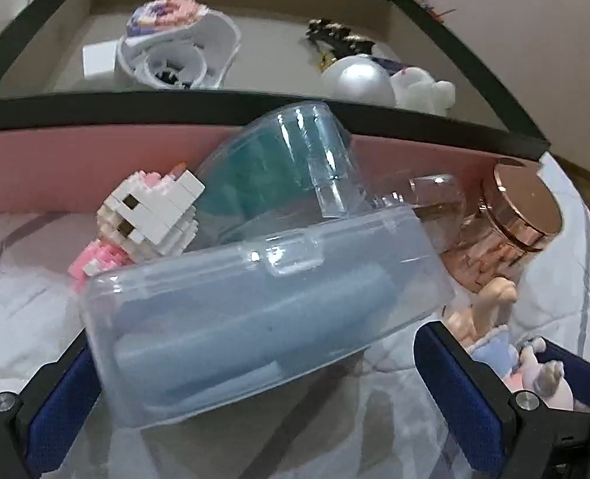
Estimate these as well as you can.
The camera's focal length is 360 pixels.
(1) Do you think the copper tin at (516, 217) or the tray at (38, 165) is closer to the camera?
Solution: The tray.
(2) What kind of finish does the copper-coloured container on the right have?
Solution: Shiny and metallic
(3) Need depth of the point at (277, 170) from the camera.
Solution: 98 mm.
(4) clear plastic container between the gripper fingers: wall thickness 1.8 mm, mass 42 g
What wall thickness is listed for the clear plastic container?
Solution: 1.8 mm
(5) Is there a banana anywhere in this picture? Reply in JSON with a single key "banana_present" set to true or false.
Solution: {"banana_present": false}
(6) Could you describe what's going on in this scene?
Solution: A clear plastic container sits between two dark gripper fingers, above a pale surface with dark lines. Around it are a white and pink blocky figure, a shiny copper-coloured container, a see-through item with teal inside and some small figurines. Behind them is a pink box or tray with a dark rim, holding more small trinkets.
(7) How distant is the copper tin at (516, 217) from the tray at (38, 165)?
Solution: 184 mm.
